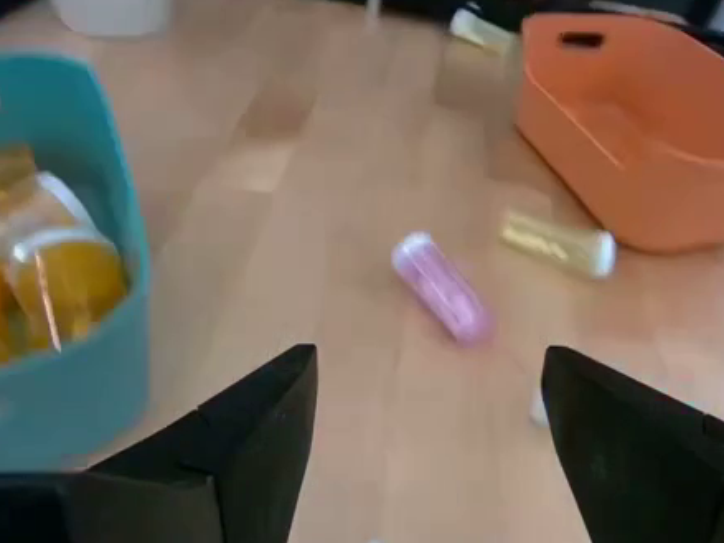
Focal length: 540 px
Which border of the image, left or right, is farther from the teal bin located at <23, 416>? Return JSON.
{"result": "right"}
Would the centre of the photo get closer to the teal bin located at <23, 416> if the teal bin located at <23, 416> were nudged slightly leftward? Return JSON.
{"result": "no"}
